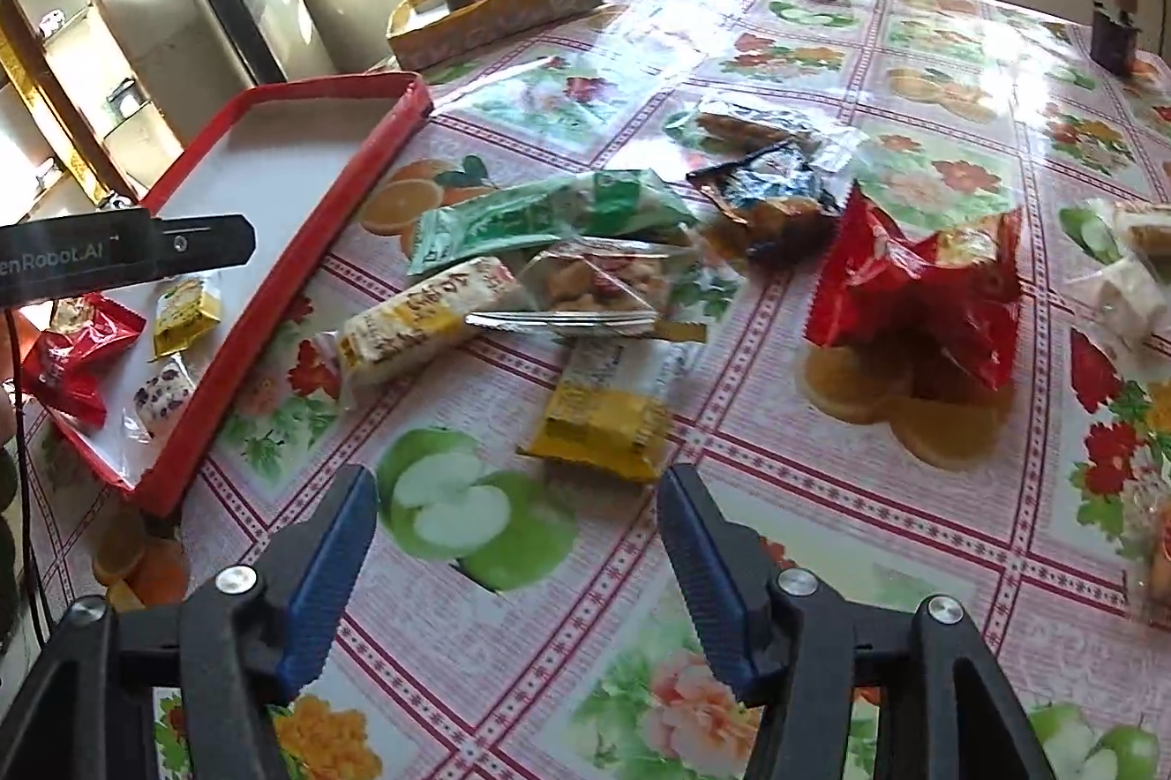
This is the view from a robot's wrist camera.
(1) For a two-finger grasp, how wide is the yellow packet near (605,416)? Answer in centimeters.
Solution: 4.0 cm
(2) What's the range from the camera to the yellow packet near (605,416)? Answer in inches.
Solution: 6.8 in
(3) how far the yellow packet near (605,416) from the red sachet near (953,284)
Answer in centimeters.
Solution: 12.6 cm
